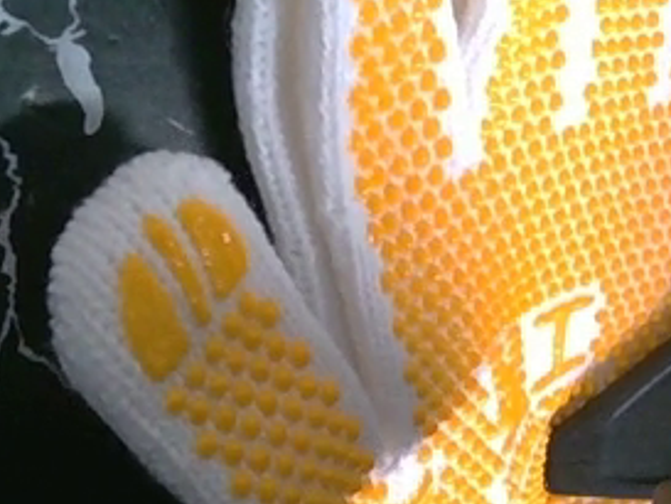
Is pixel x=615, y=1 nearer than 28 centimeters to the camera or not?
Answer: yes
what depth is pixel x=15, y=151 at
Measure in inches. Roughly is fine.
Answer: The camera is 4 inches from pixel x=15, y=151.
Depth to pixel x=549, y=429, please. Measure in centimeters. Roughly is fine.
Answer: I'd estimate 19 centimeters.
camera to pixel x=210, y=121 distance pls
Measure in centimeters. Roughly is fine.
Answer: I'd say 13 centimeters.
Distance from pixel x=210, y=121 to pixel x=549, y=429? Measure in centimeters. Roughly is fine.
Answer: It comes to 10 centimeters.
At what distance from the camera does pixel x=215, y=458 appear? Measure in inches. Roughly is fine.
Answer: About 4 inches.
